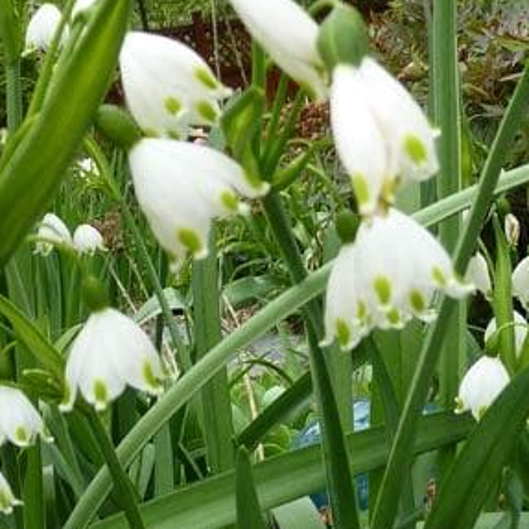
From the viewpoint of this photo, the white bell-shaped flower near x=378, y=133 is 12 in away.
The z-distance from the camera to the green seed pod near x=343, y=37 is 12 in.
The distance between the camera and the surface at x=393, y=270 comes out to 13 in.
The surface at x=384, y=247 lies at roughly 13 in from the camera.
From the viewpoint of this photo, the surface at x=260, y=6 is 12 in away.
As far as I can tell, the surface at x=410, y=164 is 12 in from the camera.
